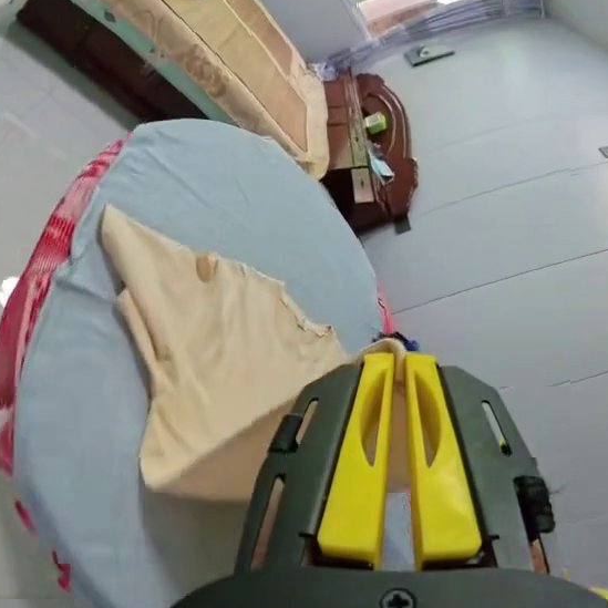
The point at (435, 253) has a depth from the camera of 1.80 m.
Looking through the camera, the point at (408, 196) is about 2.03 m away.
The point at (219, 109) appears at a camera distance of 1.69 m.
